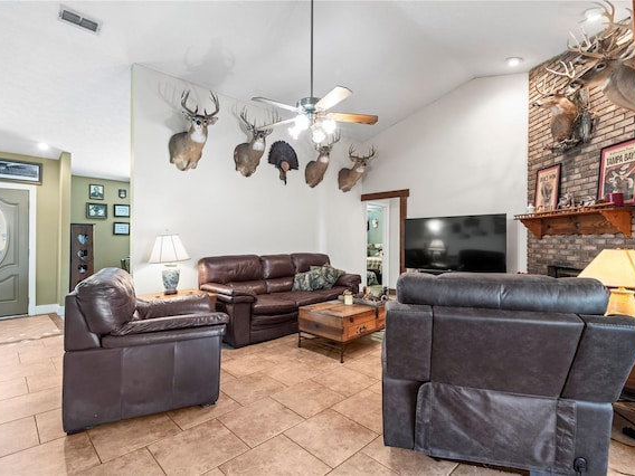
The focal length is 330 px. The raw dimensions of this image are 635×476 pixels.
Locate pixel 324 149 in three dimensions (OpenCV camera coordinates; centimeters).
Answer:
(12, -153, 562)

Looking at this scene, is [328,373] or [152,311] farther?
[328,373]

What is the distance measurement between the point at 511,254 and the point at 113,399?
17.0 feet

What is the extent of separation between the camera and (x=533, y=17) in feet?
11.5

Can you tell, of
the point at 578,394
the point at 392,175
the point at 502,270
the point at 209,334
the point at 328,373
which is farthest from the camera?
the point at 392,175

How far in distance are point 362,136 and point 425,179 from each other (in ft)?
5.25

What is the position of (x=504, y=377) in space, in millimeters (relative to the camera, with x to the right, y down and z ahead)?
(890, 663, 1583)

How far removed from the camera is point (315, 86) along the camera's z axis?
15.4 ft

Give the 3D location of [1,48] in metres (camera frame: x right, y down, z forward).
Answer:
(-2.90, -1.74, 2.90)

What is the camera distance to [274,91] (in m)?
4.62

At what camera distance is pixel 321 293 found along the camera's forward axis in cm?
457

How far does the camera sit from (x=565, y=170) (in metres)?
4.06

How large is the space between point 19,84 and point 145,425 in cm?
380

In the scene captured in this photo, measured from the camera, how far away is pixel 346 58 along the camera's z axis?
4267 millimetres

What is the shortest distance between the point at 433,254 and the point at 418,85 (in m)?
2.71

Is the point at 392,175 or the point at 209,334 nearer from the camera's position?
the point at 209,334

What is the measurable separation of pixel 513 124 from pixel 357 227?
125 inches

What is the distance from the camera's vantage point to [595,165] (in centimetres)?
358

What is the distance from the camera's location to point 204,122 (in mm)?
3930

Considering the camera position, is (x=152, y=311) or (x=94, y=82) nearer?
(x=152, y=311)

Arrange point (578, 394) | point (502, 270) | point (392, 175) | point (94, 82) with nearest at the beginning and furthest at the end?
point (578, 394) < point (94, 82) < point (502, 270) < point (392, 175)

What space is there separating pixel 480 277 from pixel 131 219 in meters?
3.70

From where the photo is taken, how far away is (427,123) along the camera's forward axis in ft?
19.3
